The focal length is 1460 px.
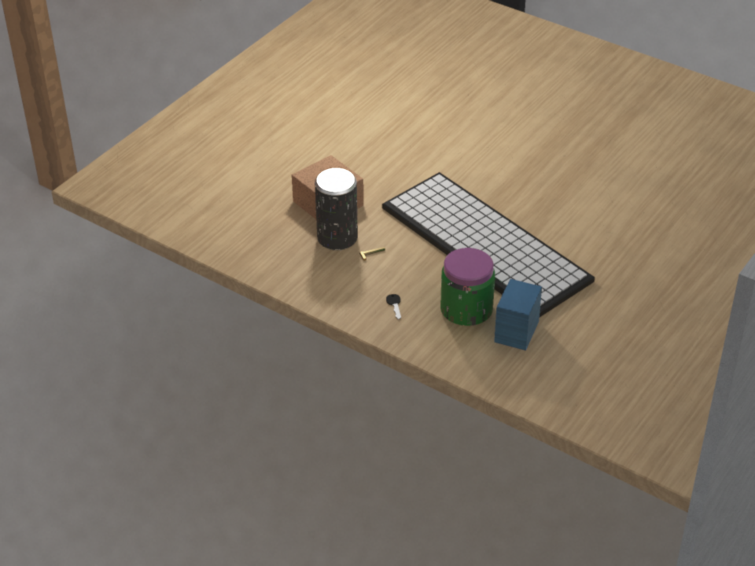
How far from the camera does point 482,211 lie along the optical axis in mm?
2397

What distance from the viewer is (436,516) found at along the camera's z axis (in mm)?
2967

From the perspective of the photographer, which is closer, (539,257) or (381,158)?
(539,257)

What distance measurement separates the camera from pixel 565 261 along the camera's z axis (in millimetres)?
2303

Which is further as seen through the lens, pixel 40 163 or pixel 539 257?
pixel 40 163

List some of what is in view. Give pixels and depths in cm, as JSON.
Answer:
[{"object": "keyboard", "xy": [490, 233], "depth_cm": 235.5}, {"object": "key", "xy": [395, 303], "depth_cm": 225.3}]

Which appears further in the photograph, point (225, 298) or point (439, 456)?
point (225, 298)

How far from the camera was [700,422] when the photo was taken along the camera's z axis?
2.070 meters

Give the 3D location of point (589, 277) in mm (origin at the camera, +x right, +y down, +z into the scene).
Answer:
(331, -9, 2280)

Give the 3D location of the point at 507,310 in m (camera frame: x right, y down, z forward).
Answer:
(0.191, 0.041, 2.140)

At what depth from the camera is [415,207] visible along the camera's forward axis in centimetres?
240.6

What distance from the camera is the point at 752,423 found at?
2003 mm

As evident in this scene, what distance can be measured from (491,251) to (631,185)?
312 mm

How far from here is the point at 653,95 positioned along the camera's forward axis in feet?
8.752

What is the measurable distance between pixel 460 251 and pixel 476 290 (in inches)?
2.79

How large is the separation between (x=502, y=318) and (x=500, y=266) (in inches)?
6.40

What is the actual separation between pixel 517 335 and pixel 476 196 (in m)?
0.348

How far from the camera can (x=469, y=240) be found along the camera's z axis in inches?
92.23
